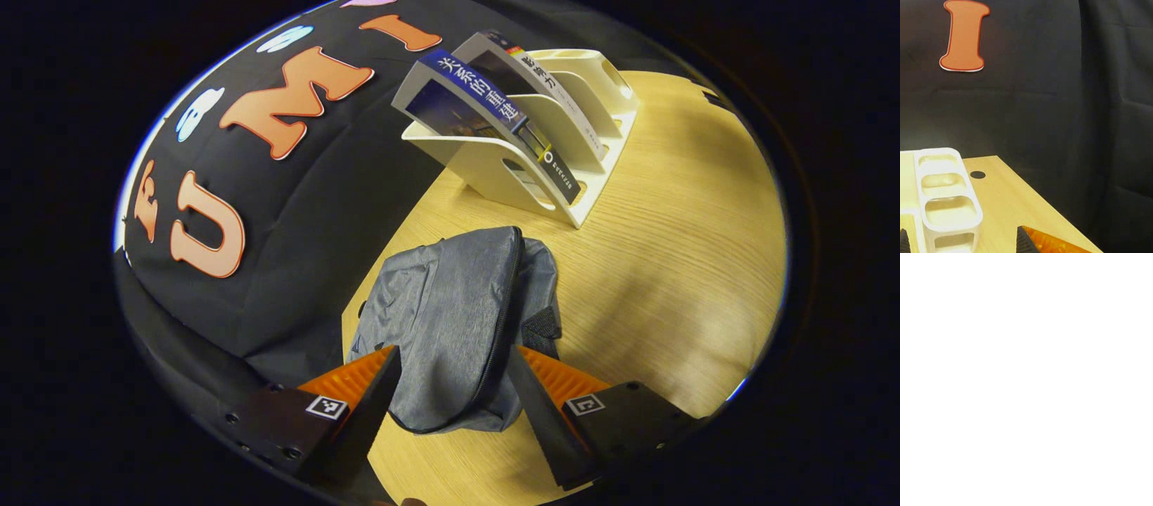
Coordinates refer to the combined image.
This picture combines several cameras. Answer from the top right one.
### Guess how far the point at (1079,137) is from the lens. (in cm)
93.9 centimetres

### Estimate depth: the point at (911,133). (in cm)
63.1 centimetres

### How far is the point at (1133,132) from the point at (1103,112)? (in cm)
15.8 centimetres

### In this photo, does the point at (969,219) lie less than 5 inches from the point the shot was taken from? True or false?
false

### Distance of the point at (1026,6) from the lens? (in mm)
683 millimetres

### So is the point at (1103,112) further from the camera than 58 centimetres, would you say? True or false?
true

